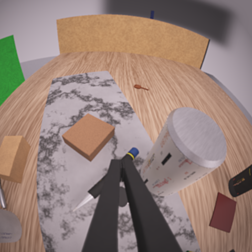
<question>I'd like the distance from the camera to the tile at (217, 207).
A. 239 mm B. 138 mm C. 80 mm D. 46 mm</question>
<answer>B</answer>
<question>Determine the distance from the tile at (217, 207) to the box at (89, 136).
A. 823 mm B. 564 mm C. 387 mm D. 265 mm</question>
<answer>D</answer>
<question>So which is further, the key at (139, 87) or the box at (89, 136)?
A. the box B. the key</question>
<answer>B</answer>
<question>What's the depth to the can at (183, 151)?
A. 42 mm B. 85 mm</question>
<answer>B</answer>
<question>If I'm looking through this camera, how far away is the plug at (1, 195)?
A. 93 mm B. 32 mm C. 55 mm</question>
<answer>A</answer>
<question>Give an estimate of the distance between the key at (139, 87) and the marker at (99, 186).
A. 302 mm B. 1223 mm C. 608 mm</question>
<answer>A</answer>
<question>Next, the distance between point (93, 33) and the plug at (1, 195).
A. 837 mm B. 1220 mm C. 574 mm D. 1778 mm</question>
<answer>A</answer>
